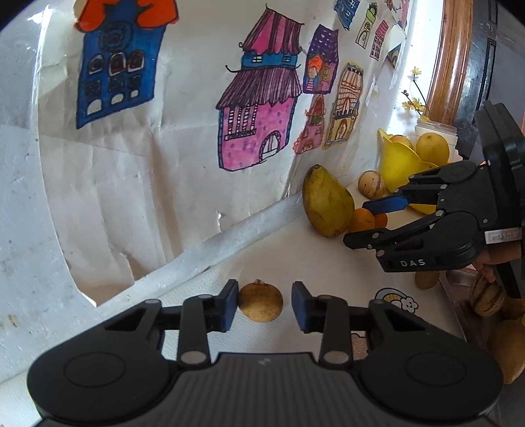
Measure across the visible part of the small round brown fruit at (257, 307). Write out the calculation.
Actual span ≈ 2.5 cm
Opposite edges: (252, 321), (268, 283)
Apparent span = √((268 − 252)² + (321 − 283)²) = 41 px
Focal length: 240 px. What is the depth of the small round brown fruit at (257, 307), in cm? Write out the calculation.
Distance from the camera = focal length × actual span ÷ apparent span = 240 × 2.5 ÷ 41 = 14.6 cm
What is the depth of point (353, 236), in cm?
22.7
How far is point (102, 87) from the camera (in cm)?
6.6
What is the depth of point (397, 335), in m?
0.064
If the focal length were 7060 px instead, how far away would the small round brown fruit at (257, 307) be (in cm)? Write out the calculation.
Distance from the camera = focal length × actual span ÷ apparent span = 7060 × 2.5 ÷ 41 = 430.5 cm
